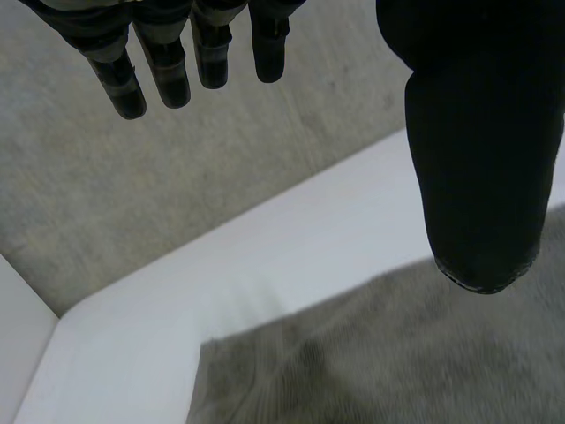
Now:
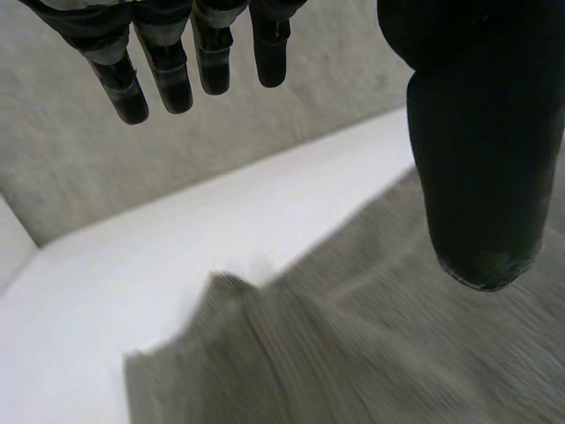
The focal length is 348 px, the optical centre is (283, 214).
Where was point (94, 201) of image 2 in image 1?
[109, 260]
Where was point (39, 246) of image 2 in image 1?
[59, 316]
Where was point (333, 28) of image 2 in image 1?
[336, 54]
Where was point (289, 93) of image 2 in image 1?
[298, 124]
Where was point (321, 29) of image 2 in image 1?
[325, 56]
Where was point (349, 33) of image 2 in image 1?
[352, 57]
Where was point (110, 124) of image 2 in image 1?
[120, 179]
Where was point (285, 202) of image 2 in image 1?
[324, 251]
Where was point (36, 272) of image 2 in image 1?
[62, 349]
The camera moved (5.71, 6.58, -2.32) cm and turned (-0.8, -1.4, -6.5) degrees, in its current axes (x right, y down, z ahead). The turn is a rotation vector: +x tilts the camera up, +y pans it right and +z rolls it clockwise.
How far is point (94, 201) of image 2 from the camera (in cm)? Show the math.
In image 1: (109, 260)
Lens distortion: small
With the camera's turn undone = (109, 260) rotated by (0.8, 1.4, 6.5) degrees = (116, 235)
Shift in y = 235 - 201 = 34 px
Pixels from centre = 235 - 214 = 21 px
Depth = (focal length * move down - pixels from centre * move ahead) / shift = (348 * 6.58 - 21 * (-2.32)) / 34 = (2289.84 - (-48.72)) / 34 = 2338.56 / 34 = 68.8 cm
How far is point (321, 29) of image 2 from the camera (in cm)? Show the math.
In image 1: (325, 56)
Lens distortion: small
With the camera's turn undone = (325, 56) rotated by (0.8, 1.4, 6.5) degrees = (352, 56)
Shift in x = 352 - 321 = 31 px
Pixels from centre = 352 - 283 = 69 px
Depth = (focal length * move right - pixels from centre * move ahead) / shift = (348 * 5.71 - 69 * (-2.32)) / 31 = (1987.08 - (-160.08)) / 31 = 2147.16 / 31 = 69.3 cm
